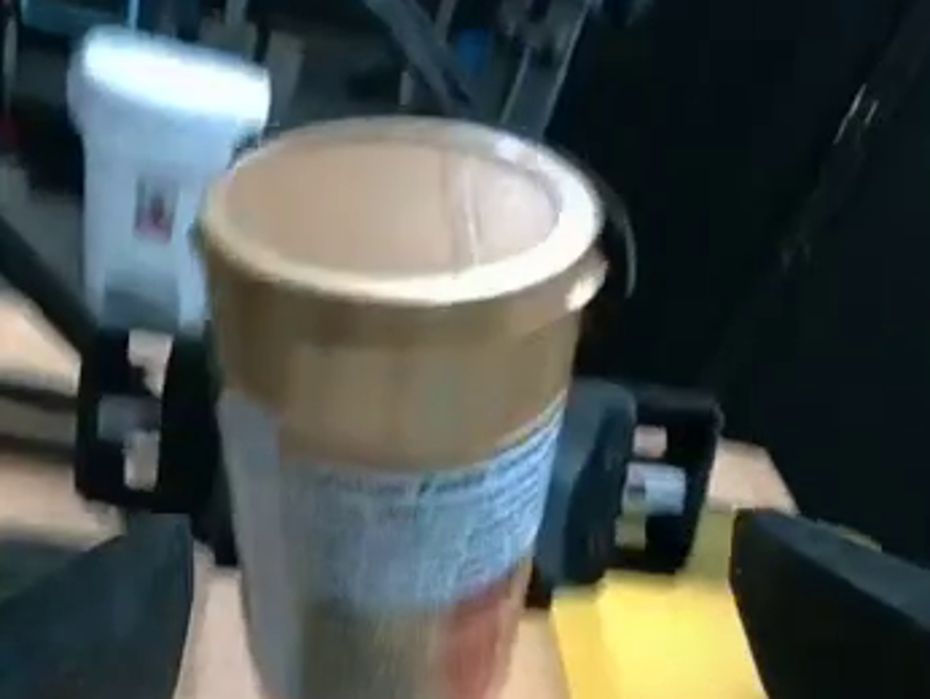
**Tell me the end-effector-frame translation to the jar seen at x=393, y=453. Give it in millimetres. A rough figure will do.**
7 mm to the left, then 3 mm up, then 23 mm forward

